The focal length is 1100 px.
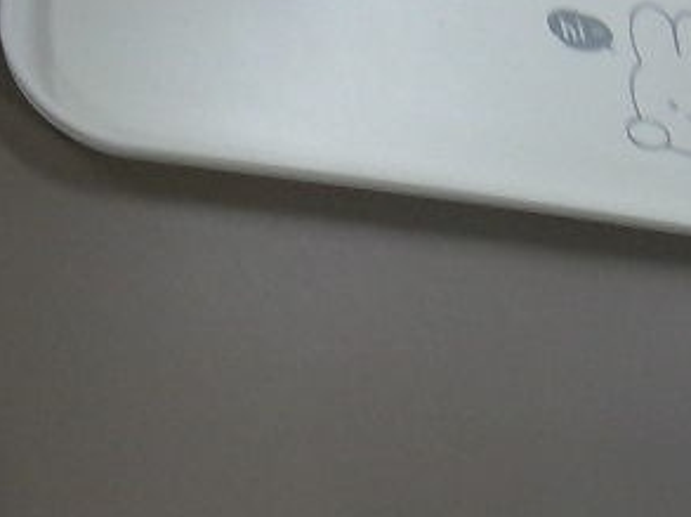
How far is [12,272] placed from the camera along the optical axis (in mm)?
304

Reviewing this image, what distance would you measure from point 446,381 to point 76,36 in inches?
6.04

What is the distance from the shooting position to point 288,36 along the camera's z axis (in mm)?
368

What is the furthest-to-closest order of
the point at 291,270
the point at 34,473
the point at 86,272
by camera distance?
the point at 291,270 → the point at 86,272 → the point at 34,473

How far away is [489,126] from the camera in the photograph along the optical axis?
38.7 centimetres

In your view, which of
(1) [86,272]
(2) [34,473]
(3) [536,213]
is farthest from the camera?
(3) [536,213]

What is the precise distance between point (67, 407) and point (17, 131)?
0.272 feet

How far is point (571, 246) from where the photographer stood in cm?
38.3

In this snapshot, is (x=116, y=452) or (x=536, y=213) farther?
(x=536, y=213)

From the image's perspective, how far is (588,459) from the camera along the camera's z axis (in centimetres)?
35.1

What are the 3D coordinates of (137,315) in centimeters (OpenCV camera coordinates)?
(-5.9, 1.6, 31.3)

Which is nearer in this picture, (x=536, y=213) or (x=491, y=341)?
(x=491, y=341)

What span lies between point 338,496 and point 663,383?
130 mm

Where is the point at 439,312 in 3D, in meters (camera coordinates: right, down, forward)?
(0.030, 0.017, 0.351)

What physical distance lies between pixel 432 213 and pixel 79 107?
117mm

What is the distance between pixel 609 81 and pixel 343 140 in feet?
0.39

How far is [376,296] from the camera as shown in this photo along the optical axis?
345mm

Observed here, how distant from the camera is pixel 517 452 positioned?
0.34 meters

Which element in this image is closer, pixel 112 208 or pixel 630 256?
pixel 112 208

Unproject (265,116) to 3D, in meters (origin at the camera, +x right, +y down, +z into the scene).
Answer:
(-0.025, -0.045, 0.353)

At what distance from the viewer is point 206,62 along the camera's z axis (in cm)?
35.3

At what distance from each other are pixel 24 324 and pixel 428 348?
0.12 metres

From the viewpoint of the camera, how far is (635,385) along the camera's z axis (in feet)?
1.21
